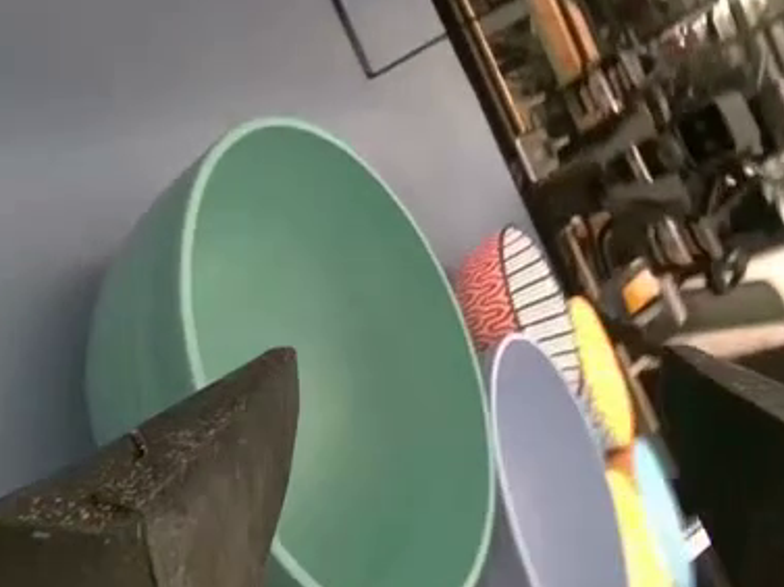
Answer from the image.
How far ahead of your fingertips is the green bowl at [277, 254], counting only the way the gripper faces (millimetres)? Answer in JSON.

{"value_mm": 137}

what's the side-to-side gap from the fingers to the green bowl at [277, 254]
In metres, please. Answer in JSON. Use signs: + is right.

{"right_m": -0.063}

